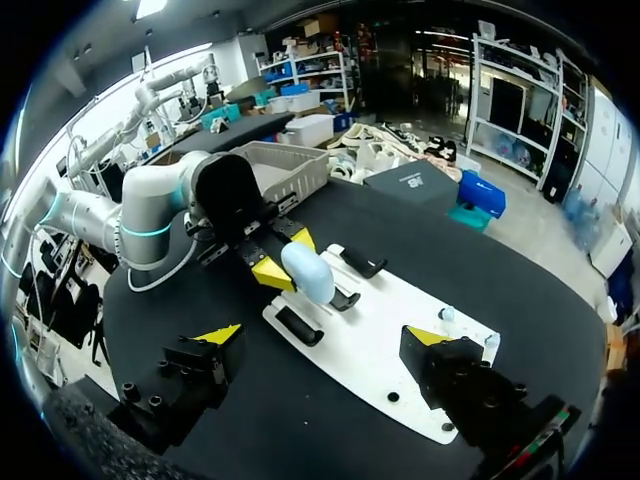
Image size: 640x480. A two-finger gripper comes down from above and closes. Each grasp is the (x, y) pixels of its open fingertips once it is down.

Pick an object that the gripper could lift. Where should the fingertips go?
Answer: [[443, 302], [450, 326]]

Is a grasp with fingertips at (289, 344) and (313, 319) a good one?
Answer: Yes

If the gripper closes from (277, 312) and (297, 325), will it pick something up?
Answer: No

